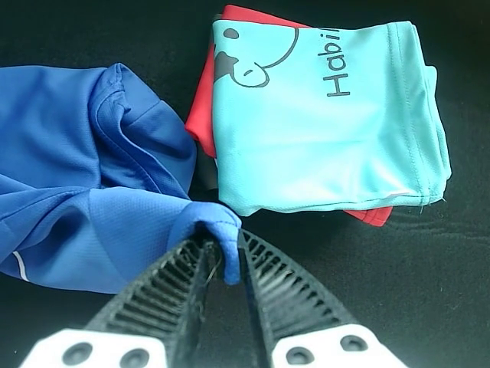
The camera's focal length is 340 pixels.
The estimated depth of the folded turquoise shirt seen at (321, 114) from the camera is 9.9 inches.
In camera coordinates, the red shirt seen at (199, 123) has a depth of 9.5 inches.
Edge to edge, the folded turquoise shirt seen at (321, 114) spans 6.5 inches.
